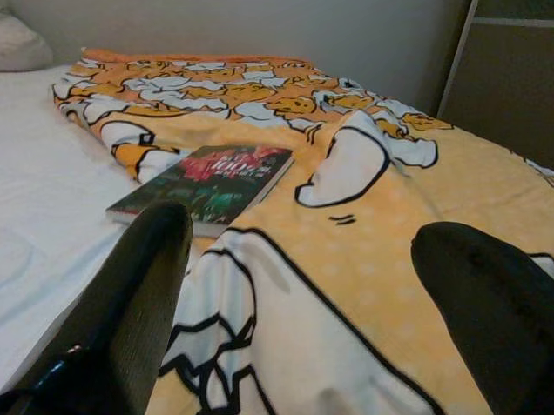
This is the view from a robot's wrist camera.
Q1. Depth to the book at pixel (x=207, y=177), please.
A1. Roughly 41.0 cm.

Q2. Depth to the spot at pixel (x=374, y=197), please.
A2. Roughly 32.4 cm.

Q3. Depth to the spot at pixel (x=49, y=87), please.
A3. Roughly 83.3 cm.

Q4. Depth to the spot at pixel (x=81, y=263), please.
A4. Roughly 31.1 cm.

